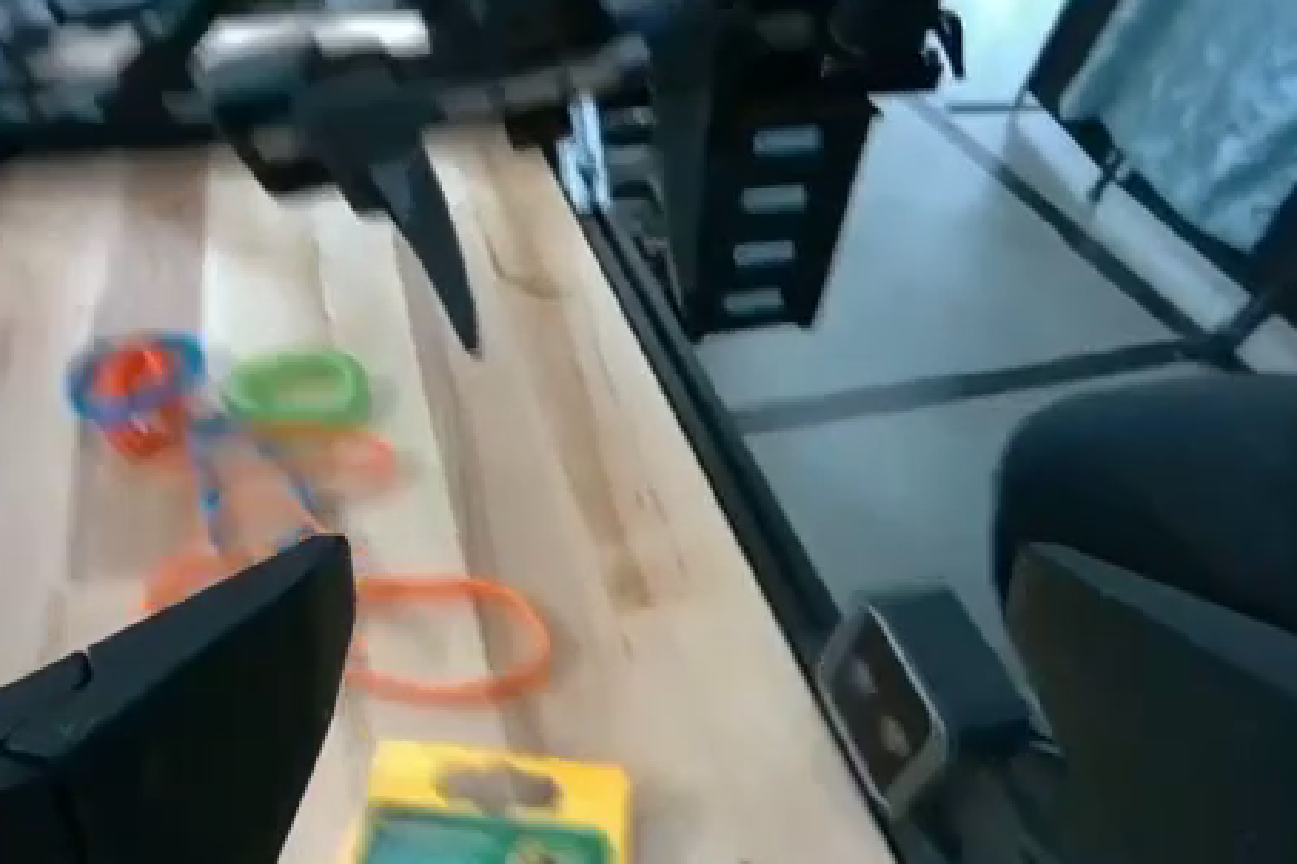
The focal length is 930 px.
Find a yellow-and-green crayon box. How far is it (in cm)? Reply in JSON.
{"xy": [491, 831], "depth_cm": 23.7}
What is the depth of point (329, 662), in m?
0.100
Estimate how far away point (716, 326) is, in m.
0.703
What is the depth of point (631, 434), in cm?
36.3
